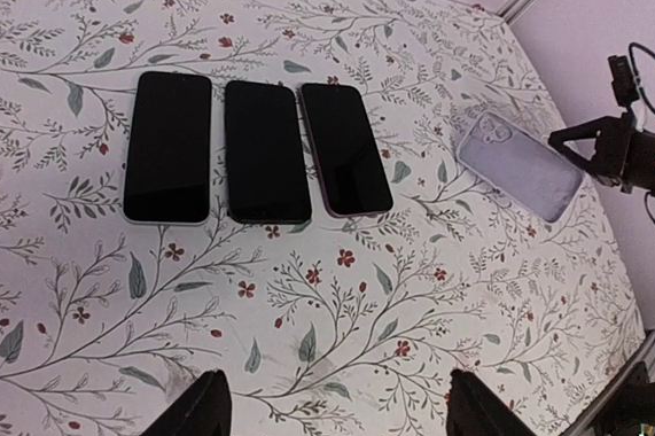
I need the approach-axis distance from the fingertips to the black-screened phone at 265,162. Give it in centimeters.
Moving straight along its axis, the tool tip reaches the level of the black-screened phone at 265,162 after 25.3 centimeters.
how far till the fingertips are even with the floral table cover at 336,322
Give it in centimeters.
In the pointing direction, the distance still to close between the jaws and the floral table cover at 336,322 is 17.3 centimeters.
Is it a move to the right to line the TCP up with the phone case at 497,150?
yes
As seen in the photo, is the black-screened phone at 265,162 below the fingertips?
No.
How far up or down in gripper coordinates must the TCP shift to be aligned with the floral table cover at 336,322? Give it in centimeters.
In the gripper's own frame, the vertical correction needed to align with the floral table cover at 336,322 is 14.2 centimeters down.
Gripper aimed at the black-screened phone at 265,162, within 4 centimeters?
no
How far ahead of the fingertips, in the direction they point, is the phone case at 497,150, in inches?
The forward offset of the phone case at 497,150 from the gripper's fingertips along the gripper's pointing direction is 14.2 inches.
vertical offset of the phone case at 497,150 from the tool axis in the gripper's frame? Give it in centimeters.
In the gripper's own frame, the vertical correction needed to align with the phone case at 497,150 is 5.6 centimeters down.
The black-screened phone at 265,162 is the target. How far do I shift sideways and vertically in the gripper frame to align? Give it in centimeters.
The alignment correction needed for the black-screened phone at 265,162 in the gripper's own frame is 6.4 centimeters to the left and 3.2 centimeters down.
